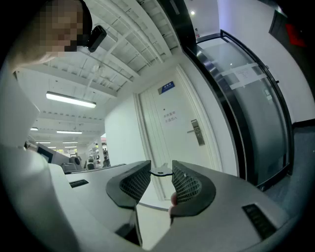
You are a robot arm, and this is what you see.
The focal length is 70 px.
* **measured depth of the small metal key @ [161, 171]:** 3.8 in
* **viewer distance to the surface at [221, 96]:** 26.1 in
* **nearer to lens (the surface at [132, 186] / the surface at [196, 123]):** the surface at [132, 186]
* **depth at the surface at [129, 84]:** 64.9 in
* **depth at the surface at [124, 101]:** 64.0 in
